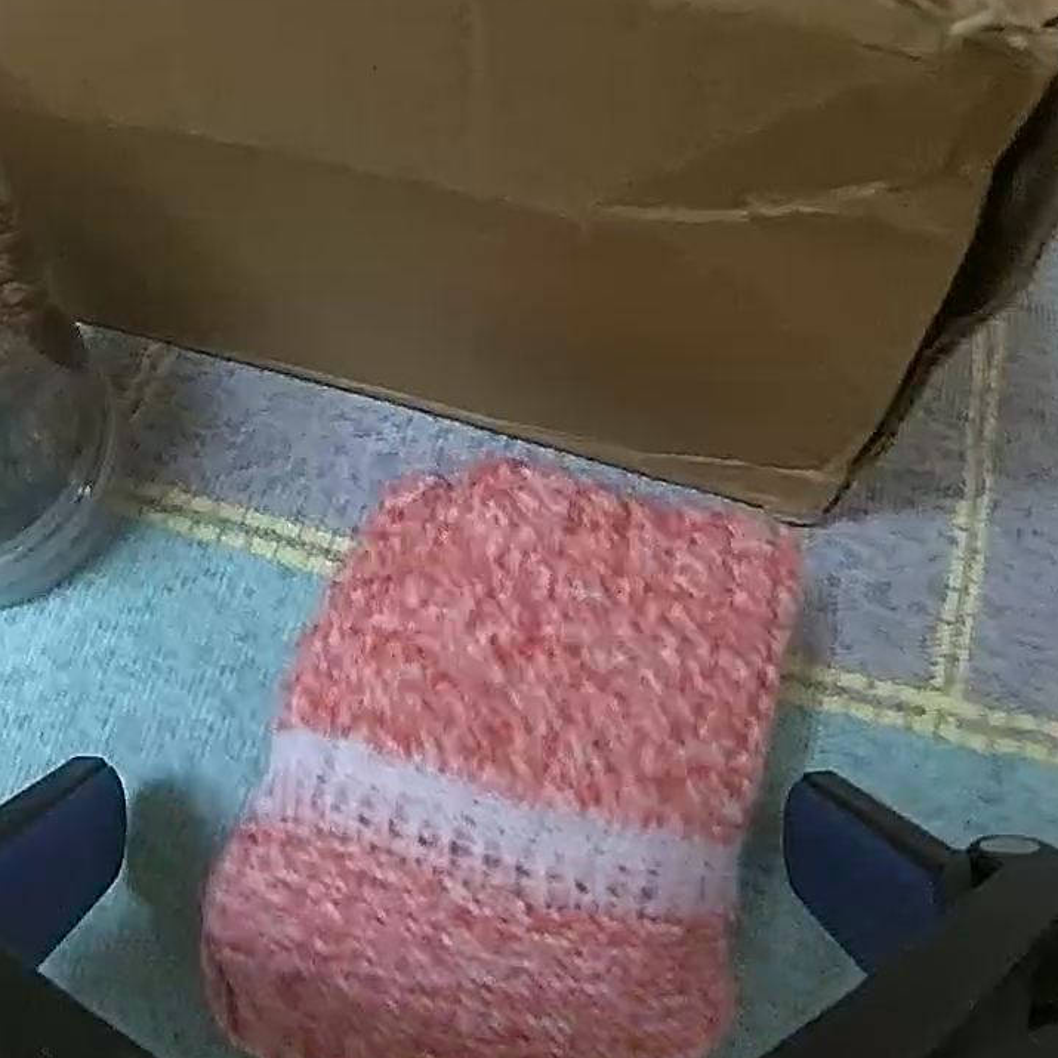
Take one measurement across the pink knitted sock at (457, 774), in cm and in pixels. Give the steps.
Actual size: about 5.6 cm
Opposite edges: (272, 745), (746, 821)
Size in pixels = sqrt((746 - 272)^2 + (821 - 745)^2) = 480 px
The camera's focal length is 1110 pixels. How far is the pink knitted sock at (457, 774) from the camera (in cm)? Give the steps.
Distance = focal length * actual size / size in pixels = 1110 * 5.6 / 480 = 12.9 cm
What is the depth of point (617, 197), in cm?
11.9
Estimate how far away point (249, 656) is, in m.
0.170
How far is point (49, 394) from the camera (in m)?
0.154
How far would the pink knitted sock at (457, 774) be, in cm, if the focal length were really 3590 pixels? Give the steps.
Distance = focal length * actual size / size in pixels = 3590 * 5.6 / 480 = 41.9 cm
